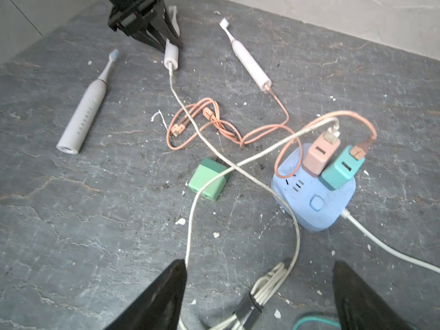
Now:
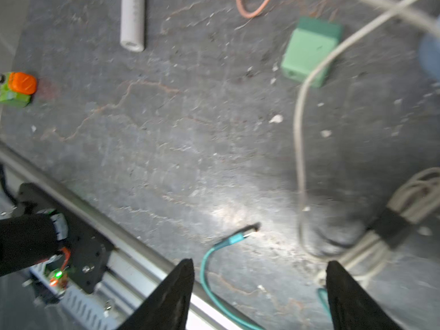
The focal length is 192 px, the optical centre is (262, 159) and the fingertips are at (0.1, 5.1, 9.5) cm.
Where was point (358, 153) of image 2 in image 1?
[236, 251]
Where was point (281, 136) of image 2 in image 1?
[182, 235]
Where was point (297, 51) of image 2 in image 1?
[199, 178]
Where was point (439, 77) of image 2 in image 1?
[280, 203]
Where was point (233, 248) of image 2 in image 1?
out of view
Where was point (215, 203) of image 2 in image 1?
[105, 302]
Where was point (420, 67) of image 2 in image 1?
[272, 196]
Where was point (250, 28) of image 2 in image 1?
[173, 155]
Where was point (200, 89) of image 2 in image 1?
[121, 192]
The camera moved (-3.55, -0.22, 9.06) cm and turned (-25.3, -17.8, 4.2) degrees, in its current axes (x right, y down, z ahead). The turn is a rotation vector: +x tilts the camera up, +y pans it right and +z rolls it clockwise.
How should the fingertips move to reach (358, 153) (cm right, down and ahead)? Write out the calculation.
Same point in image 1: (236, 251)
Lens distortion: small
Corrected for the turn = (236, 251) rotated by (25.3, 17.8, -4.2) degrees = (300, 159)
Disparity in x = 300 − 358 = -58 px
Pixels from centre = 300 − 262 = 38 px
Depth = (focal length × move right − pixels from centre × move ahead) ÷ disparity = (192 × (-3.55) − 38 × 9.06) ÷ (-58) = (-681.6 − 344.28) ÷ (-58) = -1025.88 ÷ (-58) = 17.7 cm
Right of the camera = (x − centre x) × depth ÷ focal length = (358 − 262) × 17.7 ÷ 192 = 8.8 cm
Down from the camera = (y − centre y) × depth ÷ focal length = (153 − 159) × 17.7 ÷ 192 = -0.6 cm
From the fingertips = (right, down, depth) − fingertips = (8.8, -0.6, 17.7) − (0.1, 5.1, 9.5) = (8.7, -5.7, 8.2) cm
Would closing now pinch that exact spot? no
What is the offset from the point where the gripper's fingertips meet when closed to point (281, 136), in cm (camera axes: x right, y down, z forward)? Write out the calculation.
Same point in image 1: (182, 235)
Lens distortion: small
Corrected for the turn = (182, 235) rotated by (25.3, 17.8, -4.2) degrees = (252, 147)
Disparity in x = 252 − 281 = -29 px
Pixels from centre = 252 − 262 = -10 px
Depth = (focal length × move right − pixels from centre × move ahead) ÷ disparity = (192 × (-3.55) − (-10) × 9.06) ÷ (-29) = (-681.6 − (-90.6)) ÷ (-29) = -591 ÷ (-29) = 20.4 cm
Right of the camera = (x − centre x) × depth ÷ focal length = (281 − 262) × 20.4 ÷ 192 = 2.0 cm
Down from the camera = (y − centre y) × depth ÷ focal length = (136 − 159) × 20.4 ÷ 192 = -2.4 cm
From the fingertips = (right, down, depth) − fingertips = (2.0, -2.4, 20.4) − (0.1, 5.1, 9.5) = (1.9, -7.5, 10.9) cm
Would closing now pinch that exact spot? no
